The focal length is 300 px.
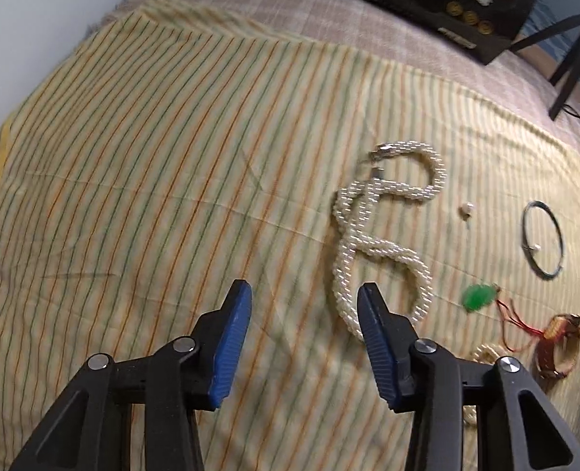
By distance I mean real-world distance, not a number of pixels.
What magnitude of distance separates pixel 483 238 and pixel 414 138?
0.090m

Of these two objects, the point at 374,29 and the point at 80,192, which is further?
the point at 374,29

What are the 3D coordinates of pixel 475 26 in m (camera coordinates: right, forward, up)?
(0.198, 0.209, 0.219)

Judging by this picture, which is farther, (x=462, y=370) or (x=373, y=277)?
(x=373, y=277)

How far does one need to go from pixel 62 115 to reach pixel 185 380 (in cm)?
20.7

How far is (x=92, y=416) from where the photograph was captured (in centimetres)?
4.6

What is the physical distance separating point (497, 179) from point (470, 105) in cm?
7.5

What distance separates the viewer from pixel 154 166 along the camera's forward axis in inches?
6.30

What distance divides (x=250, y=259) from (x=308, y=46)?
0.169m

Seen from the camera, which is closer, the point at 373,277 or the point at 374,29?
the point at 373,277

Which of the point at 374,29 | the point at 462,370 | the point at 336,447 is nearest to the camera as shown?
the point at 462,370

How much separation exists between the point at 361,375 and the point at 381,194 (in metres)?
0.110

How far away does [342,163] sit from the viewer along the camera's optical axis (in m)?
0.179

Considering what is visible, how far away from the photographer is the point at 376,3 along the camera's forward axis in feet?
0.790

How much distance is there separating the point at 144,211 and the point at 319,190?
0.103 metres

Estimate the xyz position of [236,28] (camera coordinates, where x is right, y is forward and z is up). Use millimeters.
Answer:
(-46, 197, 168)

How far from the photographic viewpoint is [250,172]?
168 mm

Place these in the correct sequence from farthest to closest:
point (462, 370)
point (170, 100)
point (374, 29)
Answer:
1. point (374, 29)
2. point (170, 100)
3. point (462, 370)

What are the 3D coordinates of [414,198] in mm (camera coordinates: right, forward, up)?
(81, 180, 23)

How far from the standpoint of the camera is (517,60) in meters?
0.276

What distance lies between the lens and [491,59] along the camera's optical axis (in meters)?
0.240

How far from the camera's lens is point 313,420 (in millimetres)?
140

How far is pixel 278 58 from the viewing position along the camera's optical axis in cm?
19.3
